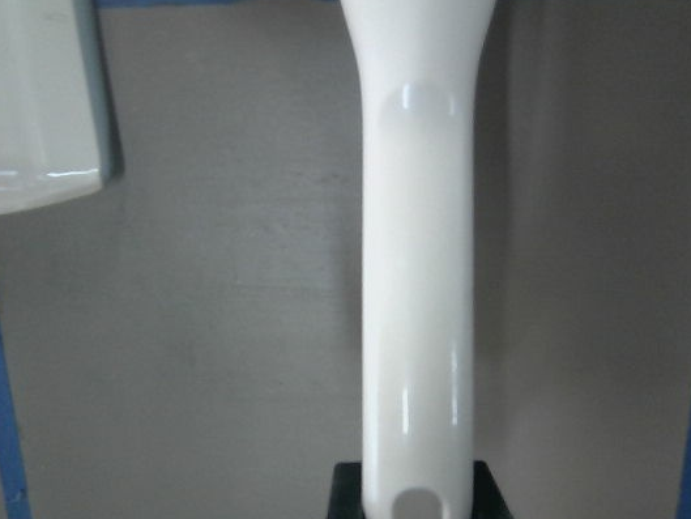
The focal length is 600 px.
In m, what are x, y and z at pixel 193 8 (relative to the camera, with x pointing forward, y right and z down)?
(0.179, -0.044, -0.073)

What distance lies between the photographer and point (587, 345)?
0.614ft

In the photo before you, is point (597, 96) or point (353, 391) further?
point (353, 391)

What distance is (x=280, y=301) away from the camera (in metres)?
0.197

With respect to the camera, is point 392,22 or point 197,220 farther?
point 197,220

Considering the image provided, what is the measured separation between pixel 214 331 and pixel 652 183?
144 mm

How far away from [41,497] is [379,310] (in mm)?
176

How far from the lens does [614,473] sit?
7.71 inches

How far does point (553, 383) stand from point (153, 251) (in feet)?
0.447

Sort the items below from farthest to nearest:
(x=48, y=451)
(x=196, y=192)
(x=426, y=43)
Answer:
(x=48, y=451) > (x=196, y=192) > (x=426, y=43)

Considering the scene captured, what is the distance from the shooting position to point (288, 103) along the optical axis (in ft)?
0.597

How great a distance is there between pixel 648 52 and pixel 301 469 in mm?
171

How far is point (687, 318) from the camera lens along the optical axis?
181mm

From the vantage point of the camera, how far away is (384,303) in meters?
0.126

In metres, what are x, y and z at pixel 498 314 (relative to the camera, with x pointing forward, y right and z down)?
(0.189, 0.048, 0.017)

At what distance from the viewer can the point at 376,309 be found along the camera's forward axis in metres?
0.127

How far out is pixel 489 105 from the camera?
0.175m

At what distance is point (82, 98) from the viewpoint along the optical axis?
188 mm

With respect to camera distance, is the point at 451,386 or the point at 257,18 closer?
the point at 451,386

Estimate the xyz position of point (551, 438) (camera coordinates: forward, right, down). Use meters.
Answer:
(0.196, 0.068, 0.059)

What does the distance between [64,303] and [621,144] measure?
0.184 meters

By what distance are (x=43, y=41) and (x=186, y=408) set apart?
0.409 feet

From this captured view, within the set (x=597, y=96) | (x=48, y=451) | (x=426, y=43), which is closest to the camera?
(x=426, y=43)
